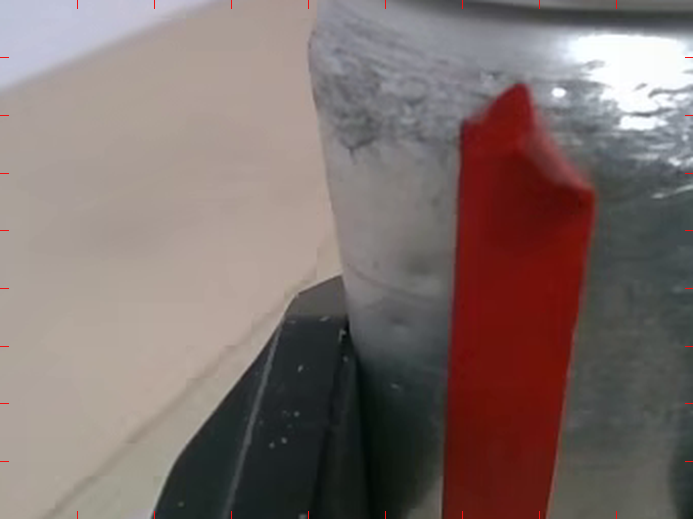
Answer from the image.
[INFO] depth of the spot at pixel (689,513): 0.072m.
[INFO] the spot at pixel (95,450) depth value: 0.311m.
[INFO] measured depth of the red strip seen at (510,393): 0.061m.
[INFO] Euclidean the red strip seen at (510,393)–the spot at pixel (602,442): 0.010m.
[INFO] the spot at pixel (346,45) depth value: 0.063m.
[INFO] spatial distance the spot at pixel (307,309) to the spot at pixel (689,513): 0.041m.
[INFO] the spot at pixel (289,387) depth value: 0.071m.
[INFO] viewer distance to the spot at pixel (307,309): 0.081m.
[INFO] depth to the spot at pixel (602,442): 0.064m.
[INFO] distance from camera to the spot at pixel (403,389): 0.070m.
